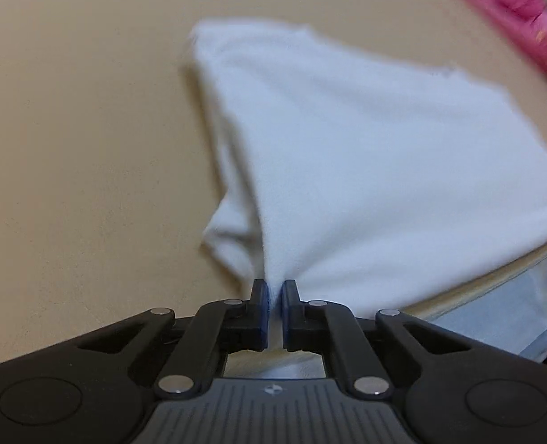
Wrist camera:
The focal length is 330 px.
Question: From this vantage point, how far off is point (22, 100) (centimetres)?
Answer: 20 centimetres.

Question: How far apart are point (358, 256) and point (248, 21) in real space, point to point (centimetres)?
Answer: Estimated: 29 centimetres.

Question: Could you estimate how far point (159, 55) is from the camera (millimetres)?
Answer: Its depth is about 260 millimetres.

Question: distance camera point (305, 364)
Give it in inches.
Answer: Approximately 6 inches.

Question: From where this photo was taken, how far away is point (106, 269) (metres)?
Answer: 0.17 metres or so.

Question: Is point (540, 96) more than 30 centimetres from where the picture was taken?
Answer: yes

